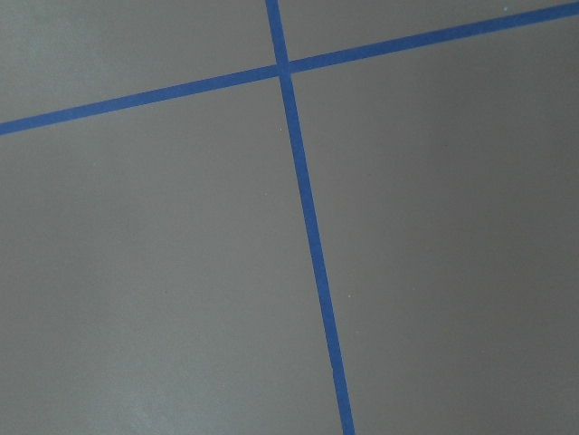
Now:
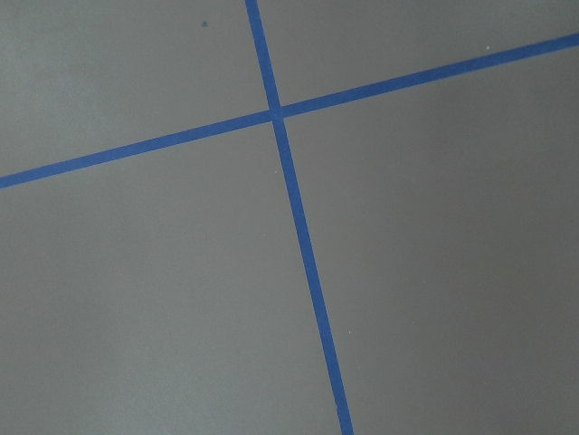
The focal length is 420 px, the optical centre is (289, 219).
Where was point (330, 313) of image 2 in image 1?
[330, 275]
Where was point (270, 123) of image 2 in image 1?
[276, 78]
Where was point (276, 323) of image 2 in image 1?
[275, 284]
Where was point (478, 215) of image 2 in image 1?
[485, 181]
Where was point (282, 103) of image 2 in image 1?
[290, 58]
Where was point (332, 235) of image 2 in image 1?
[336, 196]
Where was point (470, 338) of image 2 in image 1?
[470, 305]
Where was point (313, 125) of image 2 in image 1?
[321, 82]
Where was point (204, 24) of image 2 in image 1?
out of view
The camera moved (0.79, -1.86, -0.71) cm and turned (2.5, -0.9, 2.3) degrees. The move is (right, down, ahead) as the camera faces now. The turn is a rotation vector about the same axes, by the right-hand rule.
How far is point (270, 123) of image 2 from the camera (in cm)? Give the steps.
In image 1: (276, 78)
Lens distortion: small
Without the rotation = (276, 78) rotated by (-2.5, 0.9, -2.3) degrees = (278, 99)
Shift in y = 99 − 123 = -24 px
Pixels from centre = 99 − 219 = -120 px
Depth = (focal length × move down − pixels from centre × move ahead) ÷ shift = (420 × (-1.86) − (-120) × (-0.71)) ÷ (-24) = (-781.2 − 85.2) ÷ (-24) = -866.4 ÷ (-24) = 36.1 cm
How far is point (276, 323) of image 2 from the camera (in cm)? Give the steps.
In image 1: (275, 284)
Lens distortion: small
Without the rotation = (275, 284) rotated by (-2.5, 0.9, -2.3) degrees = (285, 303)
Shift in y = 303 − 323 = -20 px
Pixels from centre = 303 − 219 = 84 px
Depth = (focal length × move down − pixels from centre × move ahead) ÷ shift = (420 × (-1.86) − 84 × (-0.71)) ÷ (-20) = (-781.2 − (-59.64)) ÷ (-20) = -721.56 ÷ (-20) = 36.1 cm
